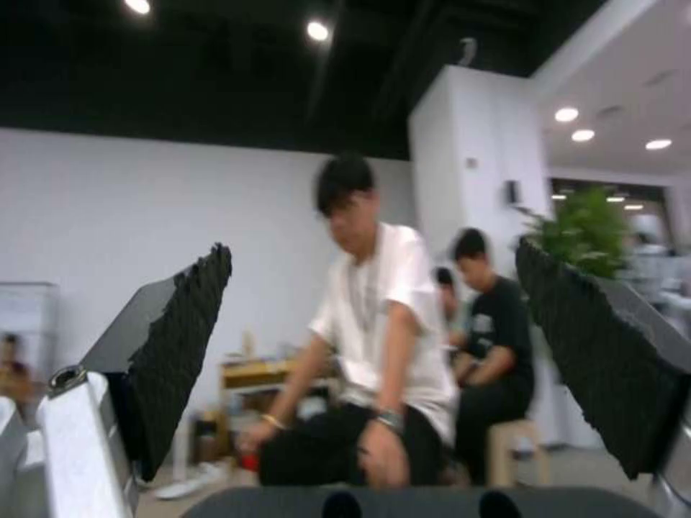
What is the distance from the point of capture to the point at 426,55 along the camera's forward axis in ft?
14.539

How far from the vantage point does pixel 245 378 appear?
380.4cm

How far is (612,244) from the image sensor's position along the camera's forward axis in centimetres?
346.6

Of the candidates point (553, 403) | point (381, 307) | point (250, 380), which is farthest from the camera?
point (250, 380)

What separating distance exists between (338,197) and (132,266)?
4.107 metres

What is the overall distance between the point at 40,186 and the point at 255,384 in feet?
10.214

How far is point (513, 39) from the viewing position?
4.474 meters

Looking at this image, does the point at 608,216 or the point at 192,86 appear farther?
the point at 192,86

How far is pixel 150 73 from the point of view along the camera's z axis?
14.950 feet

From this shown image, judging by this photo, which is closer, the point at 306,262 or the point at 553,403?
the point at 553,403

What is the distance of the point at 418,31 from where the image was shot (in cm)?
401.6

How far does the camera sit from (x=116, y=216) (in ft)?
14.109

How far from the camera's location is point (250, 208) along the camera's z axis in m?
4.720

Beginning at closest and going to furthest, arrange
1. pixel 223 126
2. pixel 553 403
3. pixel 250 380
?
pixel 553 403 → pixel 250 380 → pixel 223 126

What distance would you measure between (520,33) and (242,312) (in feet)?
14.633

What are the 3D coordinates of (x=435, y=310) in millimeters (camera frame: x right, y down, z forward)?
(269, 127, 1089)

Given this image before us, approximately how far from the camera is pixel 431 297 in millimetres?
1077

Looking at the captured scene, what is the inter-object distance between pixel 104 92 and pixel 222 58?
4.903 feet

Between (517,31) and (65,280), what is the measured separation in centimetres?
592.0

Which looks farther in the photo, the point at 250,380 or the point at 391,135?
the point at 391,135

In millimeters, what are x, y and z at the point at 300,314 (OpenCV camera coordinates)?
(-631, 582, 4621)

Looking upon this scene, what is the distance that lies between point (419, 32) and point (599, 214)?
2.493 metres

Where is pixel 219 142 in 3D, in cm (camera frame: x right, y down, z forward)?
(-173.0, -113.4, 468.4)
